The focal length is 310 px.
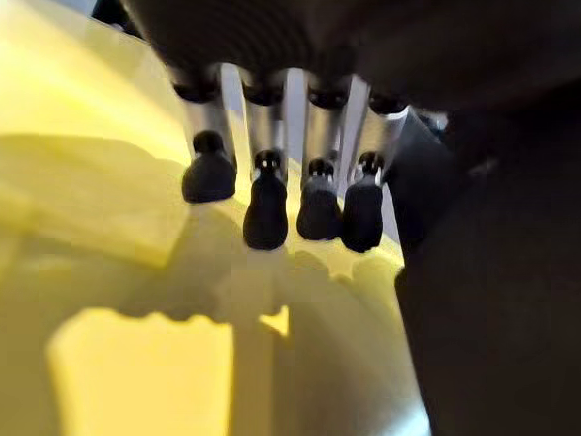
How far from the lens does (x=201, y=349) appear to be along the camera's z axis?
132 mm

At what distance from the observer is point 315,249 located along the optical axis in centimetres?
21.4

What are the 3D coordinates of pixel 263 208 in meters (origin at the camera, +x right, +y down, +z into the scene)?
(-0.011, -0.004, 0.129)

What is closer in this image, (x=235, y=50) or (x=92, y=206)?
(x=235, y=50)

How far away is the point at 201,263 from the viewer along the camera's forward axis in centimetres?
15.5

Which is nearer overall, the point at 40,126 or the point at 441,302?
the point at 441,302

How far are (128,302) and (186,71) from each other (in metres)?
0.088

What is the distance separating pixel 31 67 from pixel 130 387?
7.02 inches

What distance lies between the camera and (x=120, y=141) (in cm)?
20.1

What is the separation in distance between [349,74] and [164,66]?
0.137 ft

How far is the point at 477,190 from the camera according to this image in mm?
61

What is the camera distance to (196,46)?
0.216ft

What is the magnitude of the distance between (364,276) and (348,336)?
0.037m

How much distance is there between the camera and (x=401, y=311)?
0.238 feet

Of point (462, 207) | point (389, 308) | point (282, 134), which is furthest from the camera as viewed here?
point (389, 308)

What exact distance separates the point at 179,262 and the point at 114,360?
0.055 meters

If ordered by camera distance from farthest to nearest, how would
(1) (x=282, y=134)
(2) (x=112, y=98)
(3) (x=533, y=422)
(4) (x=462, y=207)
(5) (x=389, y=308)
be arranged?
(2) (x=112, y=98) > (5) (x=389, y=308) > (1) (x=282, y=134) > (4) (x=462, y=207) > (3) (x=533, y=422)

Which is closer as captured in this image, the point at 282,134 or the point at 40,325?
the point at 40,325

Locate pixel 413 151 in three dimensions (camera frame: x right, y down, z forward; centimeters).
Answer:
(3.5, -1.9, 8.9)

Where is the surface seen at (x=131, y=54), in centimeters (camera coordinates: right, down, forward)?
(-10.8, -11.0, 22.5)

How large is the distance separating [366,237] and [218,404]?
8.5 cm

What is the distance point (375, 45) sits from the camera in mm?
52

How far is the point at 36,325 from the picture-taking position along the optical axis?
0.084 metres
